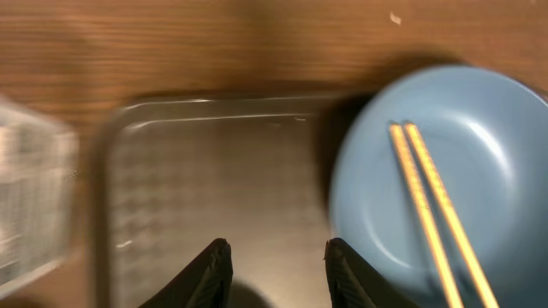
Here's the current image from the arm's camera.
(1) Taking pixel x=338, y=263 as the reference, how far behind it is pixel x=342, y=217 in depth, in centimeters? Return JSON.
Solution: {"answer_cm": 13.5}
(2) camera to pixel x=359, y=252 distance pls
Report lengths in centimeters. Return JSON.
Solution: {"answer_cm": 22.1}
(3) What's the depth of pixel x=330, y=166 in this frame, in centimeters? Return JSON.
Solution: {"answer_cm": 23.3}
